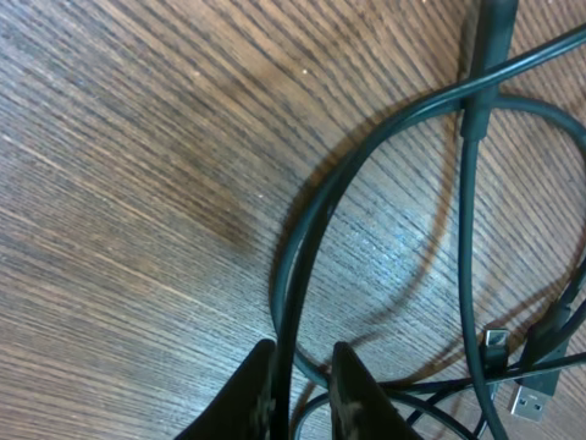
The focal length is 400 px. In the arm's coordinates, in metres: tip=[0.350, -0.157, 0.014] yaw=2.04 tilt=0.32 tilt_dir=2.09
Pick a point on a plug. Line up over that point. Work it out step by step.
Plug: pixel (536, 390)
Spot straight below the gripper: (278, 301)
Error right in the picture ≈ 0.115 m
Error up in the picture ≈ -0.071 m
Picture right, in the arm's axes = (cos(yaw), sin(yaw)) = (cos(2.04), sin(2.04)) = (-0.452, 0.892)
Picture up, in the arm's axes = (-sin(yaw), cos(yaw)) = (-0.892, -0.452)
Move = error right · picture right + error up · picture up = 0.115 · (-0.452, 0.892) + (-0.071) · (-0.892, -0.452) = (0.011, 0.135) m
Goal = tip + move = (0.350, -0.157) + (0.011, 0.135) = (0.361, -0.022) m
Distance to move = √(0.011² + 0.135²) = 0.135 m
Already lined up (within 0.02 m)? 0.135 ≥ 0.02, so no
